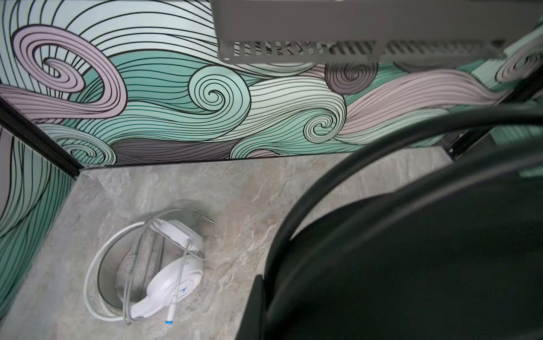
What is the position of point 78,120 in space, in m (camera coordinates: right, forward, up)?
(-0.456, 0.460, 0.124)

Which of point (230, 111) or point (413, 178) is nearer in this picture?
point (230, 111)

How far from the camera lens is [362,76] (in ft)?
1.451

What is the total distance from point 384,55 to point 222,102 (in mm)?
340

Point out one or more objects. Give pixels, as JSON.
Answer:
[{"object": "black headset", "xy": [411, 265]}]

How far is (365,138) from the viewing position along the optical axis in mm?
597

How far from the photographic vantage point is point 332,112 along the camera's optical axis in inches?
20.16

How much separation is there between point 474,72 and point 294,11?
53.3cm

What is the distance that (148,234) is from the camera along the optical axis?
456 millimetres

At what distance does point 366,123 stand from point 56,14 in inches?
26.80

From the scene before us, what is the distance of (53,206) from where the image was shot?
1.674 feet

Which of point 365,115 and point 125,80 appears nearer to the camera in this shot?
point 125,80

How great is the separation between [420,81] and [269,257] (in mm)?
582

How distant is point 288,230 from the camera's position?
0.254 ft

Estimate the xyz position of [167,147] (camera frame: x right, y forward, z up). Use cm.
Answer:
(-28.9, 55.1, 7.4)

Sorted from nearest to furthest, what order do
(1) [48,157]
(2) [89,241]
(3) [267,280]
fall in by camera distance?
(3) [267,280] < (2) [89,241] < (1) [48,157]

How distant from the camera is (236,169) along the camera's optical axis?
1.843ft

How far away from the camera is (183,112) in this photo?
0.474 meters
